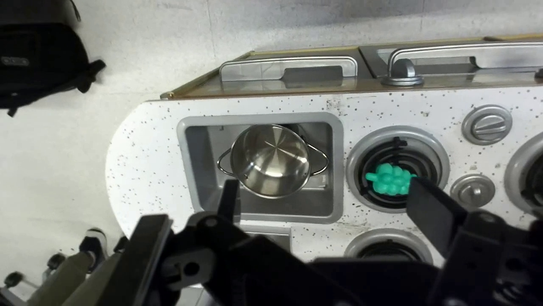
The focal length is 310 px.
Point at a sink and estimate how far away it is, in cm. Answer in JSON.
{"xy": [337, 169], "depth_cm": 46.8}
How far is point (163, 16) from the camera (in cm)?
103.3
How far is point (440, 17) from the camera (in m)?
0.853
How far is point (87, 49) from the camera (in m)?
1.149
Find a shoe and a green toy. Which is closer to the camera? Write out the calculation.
Shoe: pixel (92, 248), depth ≈ 158.9 cm
Green toy: pixel (387, 180), depth ≈ 40.2 cm
Compare the depths: 40.2 < 158.9
Answer: green toy
